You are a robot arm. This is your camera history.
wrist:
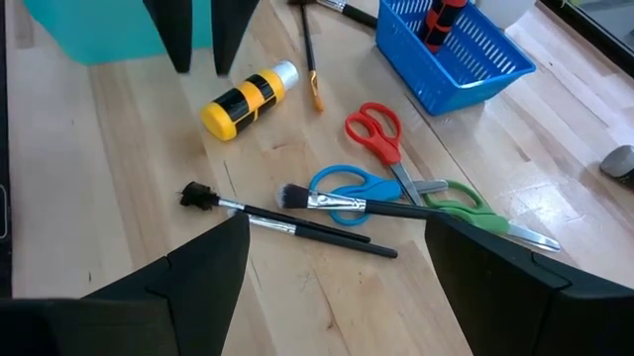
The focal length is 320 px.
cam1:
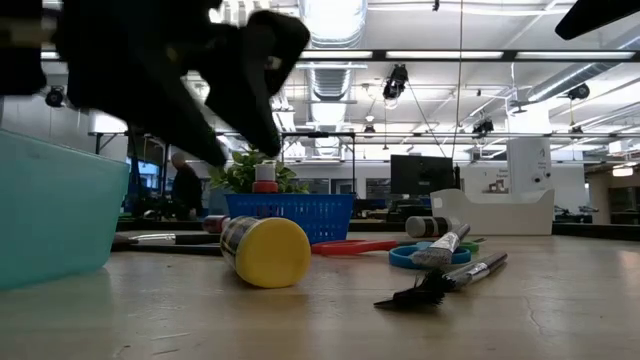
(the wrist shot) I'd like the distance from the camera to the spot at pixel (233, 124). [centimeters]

Approx. 27.3 centimetres.

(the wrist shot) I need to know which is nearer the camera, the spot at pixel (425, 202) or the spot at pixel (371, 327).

The spot at pixel (371, 327).

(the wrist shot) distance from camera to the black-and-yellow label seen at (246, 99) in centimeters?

Approx. 27.8 centimetres.

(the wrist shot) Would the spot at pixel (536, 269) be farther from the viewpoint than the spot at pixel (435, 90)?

No.

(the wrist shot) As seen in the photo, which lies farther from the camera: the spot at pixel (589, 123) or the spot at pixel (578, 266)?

The spot at pixel (589, 123).

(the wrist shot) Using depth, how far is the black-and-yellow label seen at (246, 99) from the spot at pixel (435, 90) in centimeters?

Approx. 18.6 centimetres.

